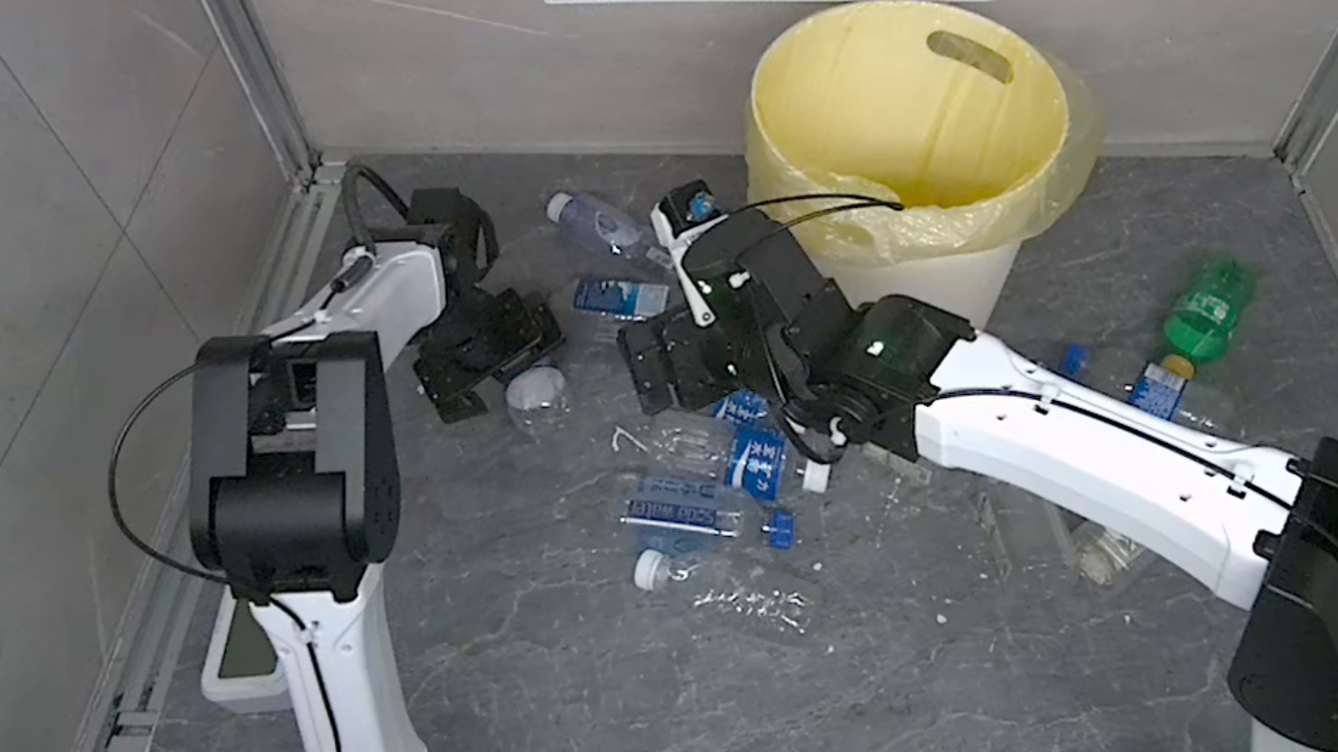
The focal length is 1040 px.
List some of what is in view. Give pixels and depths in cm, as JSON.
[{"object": "crushed clear bottle white cap", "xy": [655, 572], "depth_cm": 88.0}, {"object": "clear bottle blue cap bottom", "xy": [666, 500], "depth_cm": 88.5}]
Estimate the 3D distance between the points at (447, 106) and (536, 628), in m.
0.607
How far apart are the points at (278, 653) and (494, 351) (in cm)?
35.1
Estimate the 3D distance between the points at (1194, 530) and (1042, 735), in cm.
43.4
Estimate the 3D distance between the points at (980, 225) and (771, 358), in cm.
24.9
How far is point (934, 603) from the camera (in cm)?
89.3
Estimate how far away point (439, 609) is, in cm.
88.9
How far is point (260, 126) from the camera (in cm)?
119.1
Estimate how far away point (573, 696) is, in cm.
83.9
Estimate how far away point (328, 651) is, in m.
0.579
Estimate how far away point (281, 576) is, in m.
0.572
